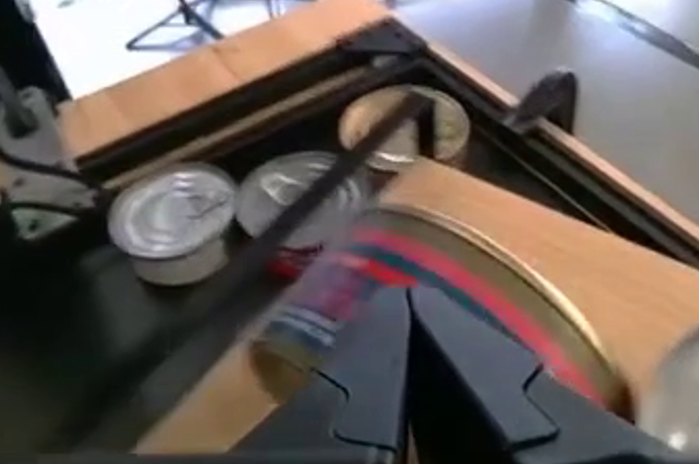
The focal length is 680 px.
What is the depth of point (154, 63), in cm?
224.4
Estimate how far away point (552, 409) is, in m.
0.065
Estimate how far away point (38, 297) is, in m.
0.452
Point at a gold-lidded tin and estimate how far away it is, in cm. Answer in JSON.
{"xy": [449, 112], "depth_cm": 47.1}
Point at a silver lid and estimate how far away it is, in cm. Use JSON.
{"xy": [173, 214], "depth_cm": 44.5}
